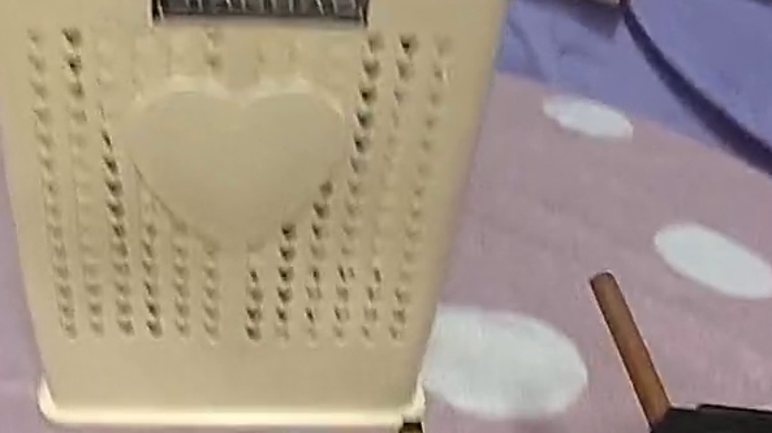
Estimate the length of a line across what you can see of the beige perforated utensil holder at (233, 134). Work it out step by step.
Real span ≈ 12.7 cm
Opposite edges: (5, 171), (469, 166)
Span in the image = √((469 - 5)² + (171 - 166)²) = 464 px
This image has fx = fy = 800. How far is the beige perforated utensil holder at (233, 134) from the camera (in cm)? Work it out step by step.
Depth = focal length × real span / span in the image = 800 × 12.7 / 464 = 21.9 cm
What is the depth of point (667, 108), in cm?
69.3
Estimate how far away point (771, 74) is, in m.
0.677
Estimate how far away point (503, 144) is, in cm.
48.9
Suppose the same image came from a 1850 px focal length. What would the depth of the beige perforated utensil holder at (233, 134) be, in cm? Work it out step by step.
Depth = focal length × real span / span in the image = 1850 × 12.7 / 464 = 50.6 cm
